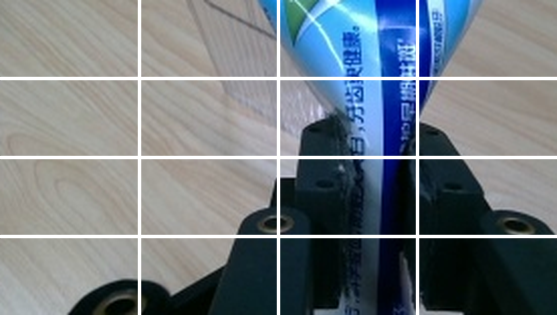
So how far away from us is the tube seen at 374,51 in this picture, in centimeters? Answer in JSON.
{"result_cm": 8.2}
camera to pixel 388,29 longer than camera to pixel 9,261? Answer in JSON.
{"result": false}
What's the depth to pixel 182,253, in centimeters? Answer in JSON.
{"result_cm": 24.3}
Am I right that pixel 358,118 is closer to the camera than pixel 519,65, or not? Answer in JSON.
{"result": true}
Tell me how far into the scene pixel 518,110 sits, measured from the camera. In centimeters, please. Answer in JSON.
{"result_cm": 26.6}
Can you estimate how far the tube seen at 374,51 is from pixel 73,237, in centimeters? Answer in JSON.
{"result_cm": 22.6}
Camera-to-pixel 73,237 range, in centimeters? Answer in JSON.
{"result_cm": 25.6}
